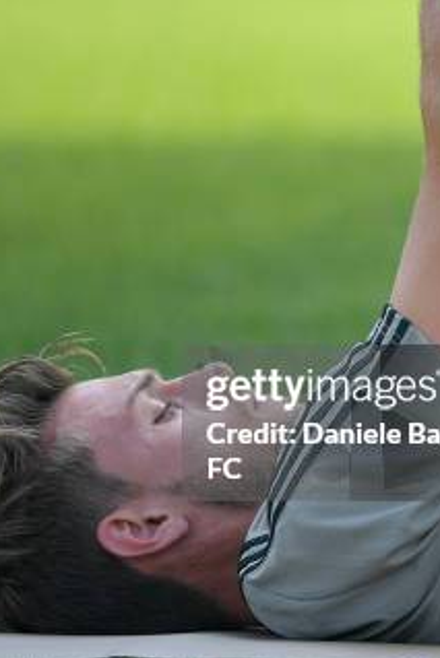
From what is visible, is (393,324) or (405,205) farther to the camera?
(405,205)

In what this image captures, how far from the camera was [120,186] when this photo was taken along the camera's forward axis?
23.3m

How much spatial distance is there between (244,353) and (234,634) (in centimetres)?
83

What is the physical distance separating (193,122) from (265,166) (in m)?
2.94

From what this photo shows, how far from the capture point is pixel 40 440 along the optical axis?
812 centimetres

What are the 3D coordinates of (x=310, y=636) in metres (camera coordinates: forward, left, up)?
(7.79, -0.15, -0.51)

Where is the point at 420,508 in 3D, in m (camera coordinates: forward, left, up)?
(7.40, -0.32, -0.28)

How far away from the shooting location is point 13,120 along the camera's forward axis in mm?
27683

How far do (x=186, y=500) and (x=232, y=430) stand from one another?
149 millimetres

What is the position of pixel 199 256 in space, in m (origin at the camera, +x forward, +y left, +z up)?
(19.78, 0.09, 0.30)

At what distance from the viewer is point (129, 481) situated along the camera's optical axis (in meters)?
7.97

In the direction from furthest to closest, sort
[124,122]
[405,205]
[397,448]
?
[124,122] → [405,205] → [397,448]

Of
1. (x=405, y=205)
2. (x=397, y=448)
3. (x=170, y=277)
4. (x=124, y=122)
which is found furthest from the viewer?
(x=124, y=122)

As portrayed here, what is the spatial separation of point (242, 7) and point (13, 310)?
58.6ft

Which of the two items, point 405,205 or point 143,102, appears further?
point 143,102

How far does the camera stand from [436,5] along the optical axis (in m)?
7.35

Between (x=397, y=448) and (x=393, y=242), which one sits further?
(x=393, y=242)

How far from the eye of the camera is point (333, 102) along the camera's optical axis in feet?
95.0

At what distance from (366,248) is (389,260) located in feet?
2.38

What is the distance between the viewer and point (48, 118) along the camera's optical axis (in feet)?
91.6

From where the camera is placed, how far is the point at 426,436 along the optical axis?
732 cm

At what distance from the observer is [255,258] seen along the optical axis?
64.6 feet

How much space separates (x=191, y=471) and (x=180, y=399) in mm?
181
